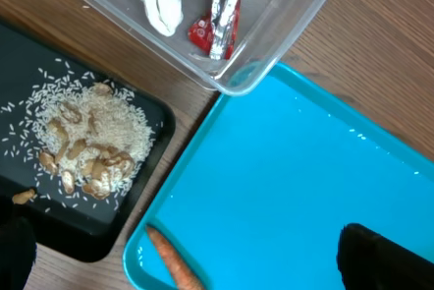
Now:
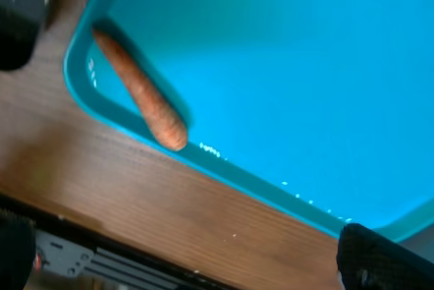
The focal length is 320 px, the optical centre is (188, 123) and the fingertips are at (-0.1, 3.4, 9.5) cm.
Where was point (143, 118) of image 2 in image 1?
[178, 289]
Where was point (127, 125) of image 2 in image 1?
out of view
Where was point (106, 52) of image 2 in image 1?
[154, 242]
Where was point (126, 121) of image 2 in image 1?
out of view
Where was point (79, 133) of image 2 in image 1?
out of view
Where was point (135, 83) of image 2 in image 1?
[173, 263]
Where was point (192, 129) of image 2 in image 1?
out of view
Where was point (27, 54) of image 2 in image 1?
[108, 250]
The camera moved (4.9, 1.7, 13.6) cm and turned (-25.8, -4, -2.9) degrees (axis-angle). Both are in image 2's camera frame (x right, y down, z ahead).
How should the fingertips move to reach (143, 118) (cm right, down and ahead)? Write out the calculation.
Same point in image 1: (178, 289)
Lens distortion: small
Corrected for the turn = (178, 289) rotated by (25.8, 4, 2.9) degrees = (197, 132)
Parallax in x = 197 - 143 = 54 px
Pixels from centre = 197 - 188 = 9 px
Depth = (focal length * move right - pixels from centre * move ahead) / parallax = (320 * 4.9 - 9 * 13.6) / 54 = (1568 - 122.4) / 54 = 1445.6 / 54 = 26.8 cm
Right of the camera = (x - centre x) * depth / focal length = (143 - 188) * 26.8 / 320 = -3.8 cm
Down from the camera = (y - centre y) * depth / focal length = (118 - 123) * 26.8 / 320 = -0.4 cm
From the fingertips = (right, down, depth) - fingertips = (-3.8, -0.4, 26.8) - (-0.1, 3.4, 9.5) = (-3.7, -3.8, 17.3) cm
If I closed now, would that point be between the fingertips? no
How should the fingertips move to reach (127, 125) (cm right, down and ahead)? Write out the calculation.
Same point in image 1: out of view, so can't triangulate
Depth by eye: about 28.5 cm
Right of the camera = (x - centre x) * depth / focal length = (127 - 188) * 28.5 / 320 = -5.4 cm
Down from the camera = (y - centre y) * depth / focal length = (125 - 123) * 28.5 / 320 = 0.2 cm
From the fingertips = (right, down, depth) - fingertips = (-5.4, 0.2, 28.5) - (-0.1, 3.4, 9.5) = (-5.3, -3.2, 19.0) cm
If I closed now, would that point be between the fingertips? no
